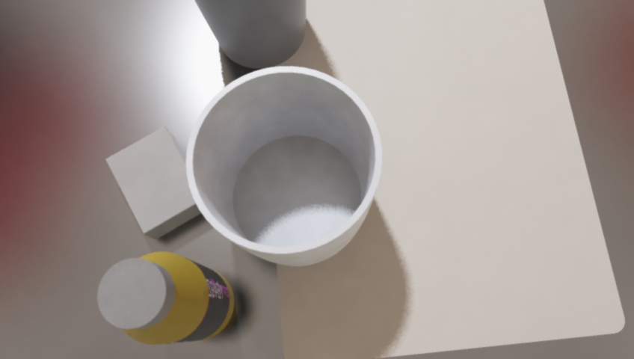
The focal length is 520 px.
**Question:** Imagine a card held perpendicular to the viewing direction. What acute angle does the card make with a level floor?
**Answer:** roughly 16°

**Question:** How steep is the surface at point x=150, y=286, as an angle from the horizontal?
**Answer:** roughly 0°

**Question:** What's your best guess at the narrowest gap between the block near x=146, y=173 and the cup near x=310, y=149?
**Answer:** roughly 0.009 meters

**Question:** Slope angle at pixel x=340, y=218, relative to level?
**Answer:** roughly 0°

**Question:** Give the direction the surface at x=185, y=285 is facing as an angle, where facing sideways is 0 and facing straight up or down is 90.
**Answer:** roughly 23°

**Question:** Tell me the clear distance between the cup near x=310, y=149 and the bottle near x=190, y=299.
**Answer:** roughly 0.021 meters

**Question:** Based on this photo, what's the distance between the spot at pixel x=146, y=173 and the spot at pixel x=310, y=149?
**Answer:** roughly 0.109 meters

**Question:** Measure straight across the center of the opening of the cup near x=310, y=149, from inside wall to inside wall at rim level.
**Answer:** roughly 0.093 meters

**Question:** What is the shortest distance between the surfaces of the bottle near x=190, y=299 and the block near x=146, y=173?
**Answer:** roughly 0.029 meters

